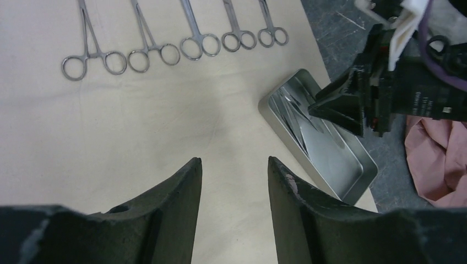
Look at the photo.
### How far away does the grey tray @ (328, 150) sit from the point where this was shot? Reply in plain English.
Its depth is about 36.7 cm.

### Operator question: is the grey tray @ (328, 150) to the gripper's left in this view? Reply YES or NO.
NO.

